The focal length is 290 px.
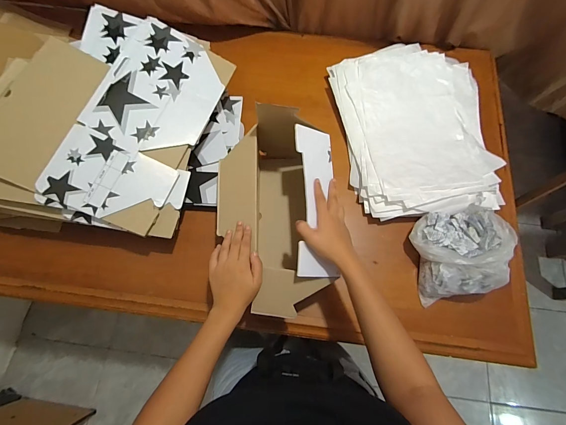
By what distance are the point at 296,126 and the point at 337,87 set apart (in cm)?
25.8

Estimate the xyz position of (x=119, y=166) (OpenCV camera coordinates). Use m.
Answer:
(-0.304, -0.085, 0.538)

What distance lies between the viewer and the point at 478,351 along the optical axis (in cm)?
54.6

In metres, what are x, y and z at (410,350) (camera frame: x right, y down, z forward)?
(0.165, 0.178, 0.374)

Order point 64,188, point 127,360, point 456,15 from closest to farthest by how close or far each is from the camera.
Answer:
point 64,188, point 456,15, point 127,360

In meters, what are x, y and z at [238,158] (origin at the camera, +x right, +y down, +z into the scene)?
(-0.084, -0.103, 0.554)

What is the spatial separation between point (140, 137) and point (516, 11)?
35.67 inches

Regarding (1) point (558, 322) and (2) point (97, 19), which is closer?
(2) point (97, 19)

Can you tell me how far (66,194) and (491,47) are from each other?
3.592 feet

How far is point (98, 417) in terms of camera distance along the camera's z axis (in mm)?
1094

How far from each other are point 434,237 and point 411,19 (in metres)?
0.551

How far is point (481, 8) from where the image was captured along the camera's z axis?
67.9 centimetres

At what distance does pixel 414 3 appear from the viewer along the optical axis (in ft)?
2.182

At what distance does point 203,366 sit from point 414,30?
902 millimetres

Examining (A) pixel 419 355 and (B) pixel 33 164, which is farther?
(B) pixel 33 164

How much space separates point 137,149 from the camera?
55.2 centimetres

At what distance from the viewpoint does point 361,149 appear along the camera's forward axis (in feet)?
2.176

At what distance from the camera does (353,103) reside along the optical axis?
2.282ft

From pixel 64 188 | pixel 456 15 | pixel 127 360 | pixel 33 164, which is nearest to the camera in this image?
pixel 64 188

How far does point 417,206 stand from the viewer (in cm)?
59.0

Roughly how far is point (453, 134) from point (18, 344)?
1.710 meters

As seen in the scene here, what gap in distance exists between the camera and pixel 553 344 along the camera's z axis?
116.8cm
